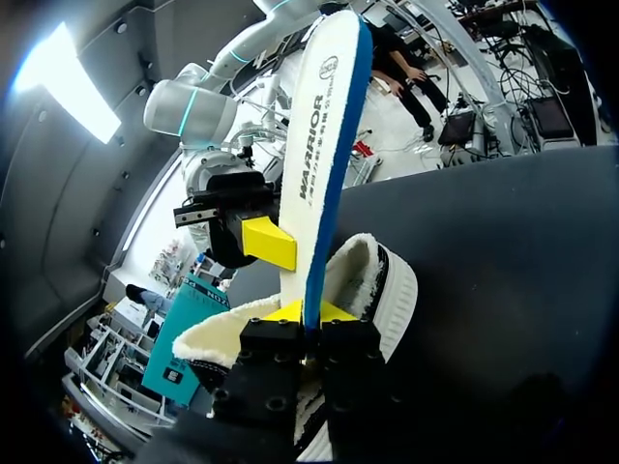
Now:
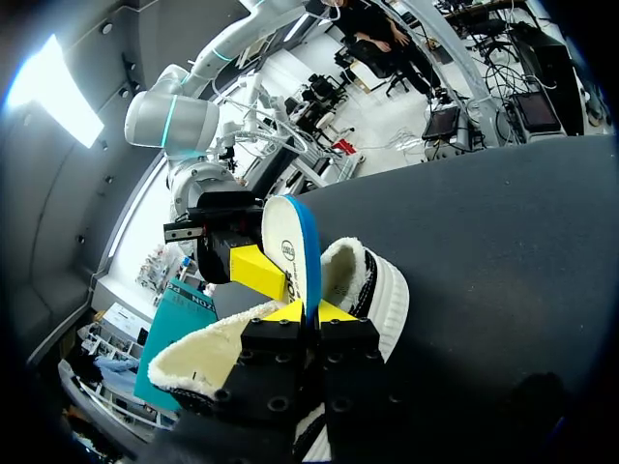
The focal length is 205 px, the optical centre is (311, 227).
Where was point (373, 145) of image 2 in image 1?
[391, 148]
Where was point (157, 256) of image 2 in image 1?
[171, 251]
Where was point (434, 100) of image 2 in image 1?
[450, 104]
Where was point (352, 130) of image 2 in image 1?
[370, 132]
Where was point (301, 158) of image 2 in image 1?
hidden
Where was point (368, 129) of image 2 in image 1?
[385, 131]
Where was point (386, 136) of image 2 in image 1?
[403, 139]
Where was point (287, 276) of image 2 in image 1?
moved
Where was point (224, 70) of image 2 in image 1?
[242, 71]
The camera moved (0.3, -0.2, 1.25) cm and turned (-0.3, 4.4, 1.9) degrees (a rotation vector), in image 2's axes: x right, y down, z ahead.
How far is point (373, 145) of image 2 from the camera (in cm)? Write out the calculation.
Match in image 1: (391, 148)
Lens distortion: too large to triangulate
Depth by eye ≈ 204.5 cm
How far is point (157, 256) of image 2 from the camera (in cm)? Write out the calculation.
Match in image 1: (171, 251)
Lens distortion: too large to triangulate
Depth by eye ≈ 355.4 cm
